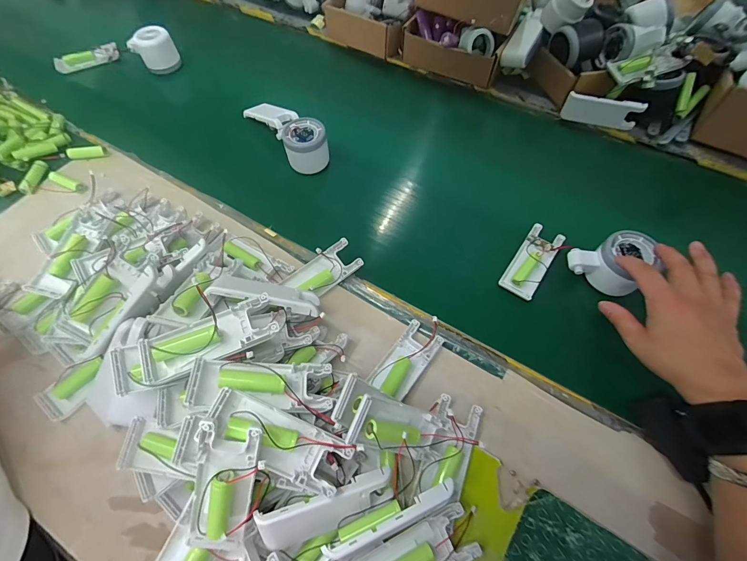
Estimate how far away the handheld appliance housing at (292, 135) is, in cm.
52.0
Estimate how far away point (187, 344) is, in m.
0.27
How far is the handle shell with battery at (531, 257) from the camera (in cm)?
42.4
